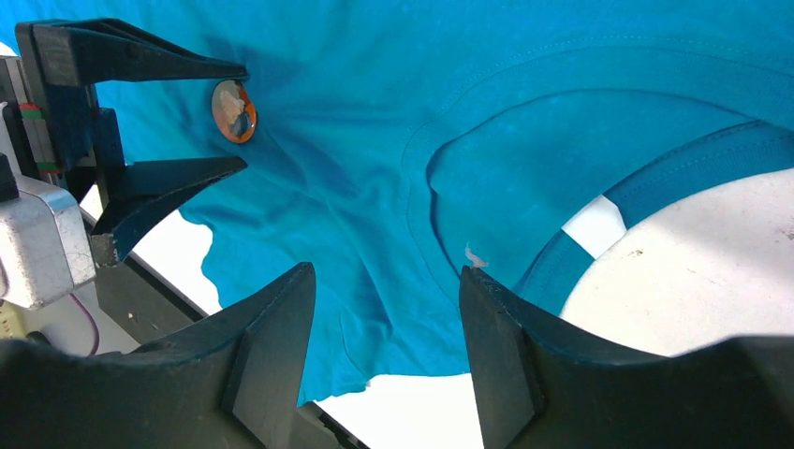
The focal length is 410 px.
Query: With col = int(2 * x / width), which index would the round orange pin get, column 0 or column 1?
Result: column 0
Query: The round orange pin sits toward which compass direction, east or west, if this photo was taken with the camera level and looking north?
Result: west
